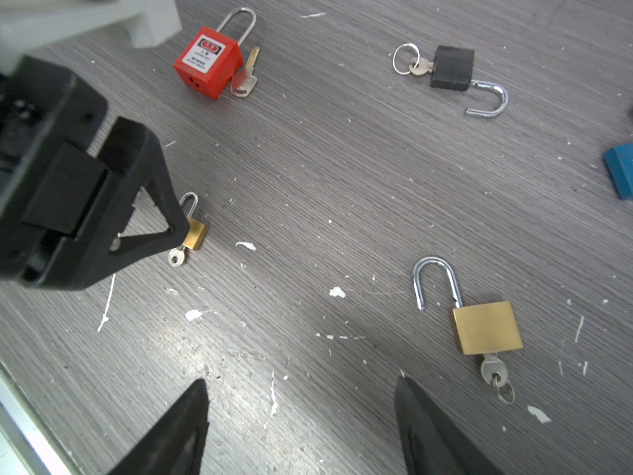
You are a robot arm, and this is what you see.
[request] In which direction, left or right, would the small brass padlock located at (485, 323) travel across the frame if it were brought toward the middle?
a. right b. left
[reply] b
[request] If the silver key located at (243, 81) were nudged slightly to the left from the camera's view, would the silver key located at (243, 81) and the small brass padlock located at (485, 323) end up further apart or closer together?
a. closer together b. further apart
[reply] b
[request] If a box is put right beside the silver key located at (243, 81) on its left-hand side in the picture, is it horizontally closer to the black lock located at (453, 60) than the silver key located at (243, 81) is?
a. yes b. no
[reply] b
